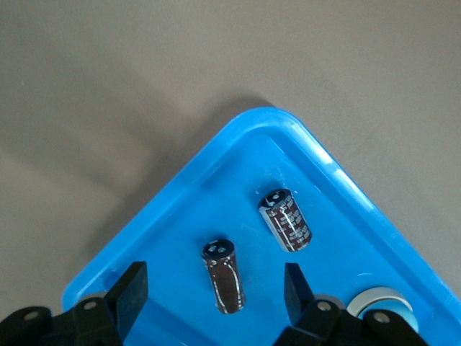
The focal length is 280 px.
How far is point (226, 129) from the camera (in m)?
0.195
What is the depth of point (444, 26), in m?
0.208
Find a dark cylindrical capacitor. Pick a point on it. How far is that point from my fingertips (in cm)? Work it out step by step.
Where the fingertips would meet: pixel (215, 281), depth ≈ 16.4 cm
Dark cylindrical capacitor: pixel (218, 254), depth ≈ 24.0 cm
Forward = object depth − fingertip depth = 24.0 − 16.4 = 7.6 cm
Right of the fingertips ≈ -0.2 cm
Down from the fingertips ≈ 0.5 cm
Total distance = √(forward² + right² + down²) = √(7.6² + (-0.2)² + 0.5²) = 7.6 cm
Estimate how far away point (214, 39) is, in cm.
20.4
